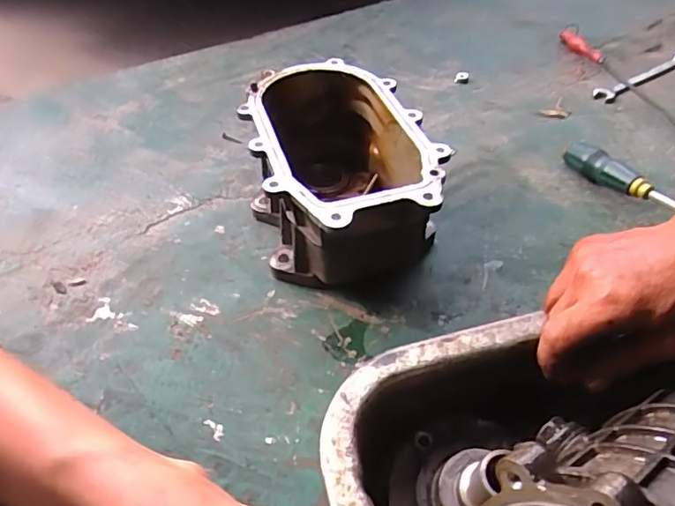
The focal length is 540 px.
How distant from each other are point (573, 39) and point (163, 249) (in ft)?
2.568

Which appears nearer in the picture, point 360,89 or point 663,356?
point 663,356

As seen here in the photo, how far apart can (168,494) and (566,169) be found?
0.619 m

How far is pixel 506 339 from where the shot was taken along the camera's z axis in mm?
371

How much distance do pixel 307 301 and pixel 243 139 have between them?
298mm

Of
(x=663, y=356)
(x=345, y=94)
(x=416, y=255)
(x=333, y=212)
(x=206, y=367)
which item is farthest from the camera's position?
(x=345, y=94)

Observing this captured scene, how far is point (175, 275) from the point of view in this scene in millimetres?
558

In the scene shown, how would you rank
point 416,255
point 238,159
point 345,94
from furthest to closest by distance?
point 238,159
point 345,94
point 416,255

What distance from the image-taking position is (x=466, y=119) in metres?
0.776

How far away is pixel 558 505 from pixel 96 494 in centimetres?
18.7

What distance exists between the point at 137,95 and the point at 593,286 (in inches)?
28.63

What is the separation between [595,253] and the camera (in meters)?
0.333

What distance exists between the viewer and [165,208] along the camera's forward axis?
2.088ft

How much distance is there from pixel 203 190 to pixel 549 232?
406 mm

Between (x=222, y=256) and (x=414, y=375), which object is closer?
(x=414, y=375)

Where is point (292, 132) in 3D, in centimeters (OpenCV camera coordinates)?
(-5.6, -15.0, 67.0)

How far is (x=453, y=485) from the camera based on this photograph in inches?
13.65

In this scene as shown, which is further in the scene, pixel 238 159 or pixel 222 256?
pixel 238 159

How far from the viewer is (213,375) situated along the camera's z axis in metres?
0.474

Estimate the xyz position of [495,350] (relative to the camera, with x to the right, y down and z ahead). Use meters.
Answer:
(0.107, 0.066, 0.364)

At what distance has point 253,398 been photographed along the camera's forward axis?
0.455 meters

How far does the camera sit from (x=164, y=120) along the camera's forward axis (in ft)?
2.532

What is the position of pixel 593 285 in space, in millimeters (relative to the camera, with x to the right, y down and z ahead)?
(150, 19, 315)
